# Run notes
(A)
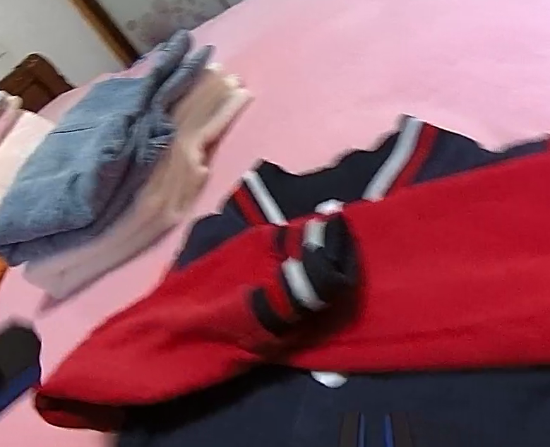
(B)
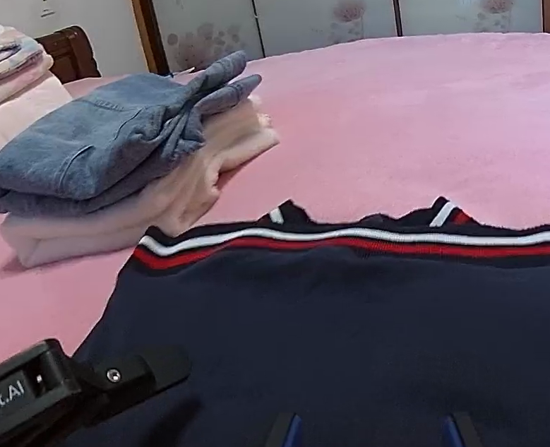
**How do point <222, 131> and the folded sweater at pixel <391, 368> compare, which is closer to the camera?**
The folded sweater at pixel <391, 368>.

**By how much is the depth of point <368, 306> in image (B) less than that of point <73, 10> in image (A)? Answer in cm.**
184.4 cm.

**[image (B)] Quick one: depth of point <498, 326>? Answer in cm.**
15.9 cm.

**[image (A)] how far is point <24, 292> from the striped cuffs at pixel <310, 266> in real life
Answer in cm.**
59.3 cm.

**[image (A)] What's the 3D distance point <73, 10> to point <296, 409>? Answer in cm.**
257.1 cm.

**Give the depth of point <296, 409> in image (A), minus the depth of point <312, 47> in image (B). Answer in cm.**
-190.5 cm.

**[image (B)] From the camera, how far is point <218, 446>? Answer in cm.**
15.3 cm.

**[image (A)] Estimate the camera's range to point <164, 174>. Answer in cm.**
39.9 cm.

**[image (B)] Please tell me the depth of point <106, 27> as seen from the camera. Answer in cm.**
200.5 cm.

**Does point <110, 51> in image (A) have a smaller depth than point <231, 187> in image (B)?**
No.

